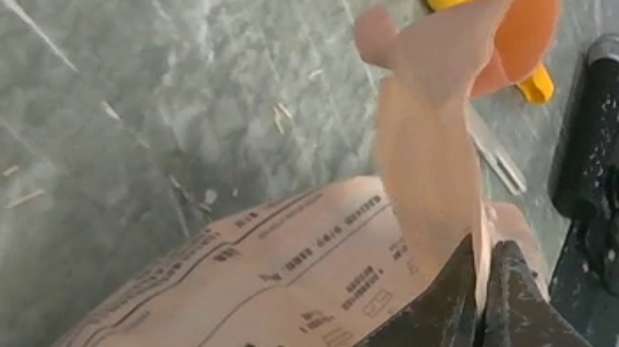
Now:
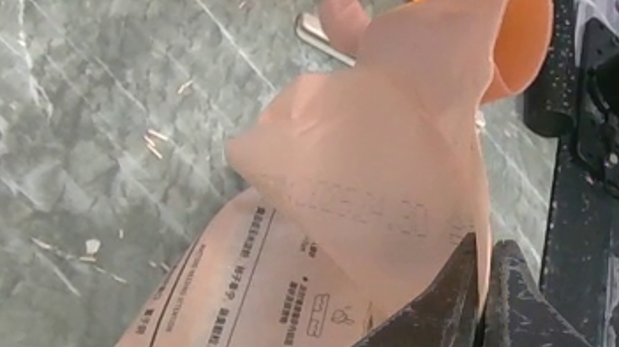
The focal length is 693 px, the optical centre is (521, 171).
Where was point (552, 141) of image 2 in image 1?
[567, 221]
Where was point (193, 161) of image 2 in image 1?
[303, 144]
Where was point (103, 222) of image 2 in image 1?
[223, 178]
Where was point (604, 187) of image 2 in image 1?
[594, 277]
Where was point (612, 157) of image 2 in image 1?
[611, 253]
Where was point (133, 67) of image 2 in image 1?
[281, 41]
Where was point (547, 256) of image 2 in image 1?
hidden
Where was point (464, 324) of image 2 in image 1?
on the gripper
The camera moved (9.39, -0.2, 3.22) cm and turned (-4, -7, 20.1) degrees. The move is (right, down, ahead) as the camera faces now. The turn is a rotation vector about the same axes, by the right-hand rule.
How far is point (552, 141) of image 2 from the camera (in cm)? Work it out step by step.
In image 1: (567, 221)
Lens distortion: small
Corrected for the turn = (567, 221) rotated by (4, 7, -20.1) degrees = (658, 140)
Disparity in x = 658 - 552 = 106 px
Pixels from centre = 658 - 521 = 137 px
Depth = (focal length * move right - pixels from centre * move ahead) / disparity = (693 * 9.39 - 137 * 3.22) / 106 = (6507.27 - 441.14) / 106 = 6066.13 / 106 = 57.2 cm
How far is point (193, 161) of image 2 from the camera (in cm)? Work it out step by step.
In image 1: (303, 144)
Lens distortion: small
Corrected for the turn = (303, 144) rotated by (4, 7, -20.1) degrees = (387, 158)
Disparity in x = 387 - 193 = 194 px
Pixels from centre = 387 - 521 = -134 px
Depth = (focal length * move right - pixels from centre * move ahead) / disparity = (693 * 9.39 - (-134) * 3.22) / 194 = (6507.27 - (-431.48)) / 194 = 6938.75 / 194 = 35.8 cm
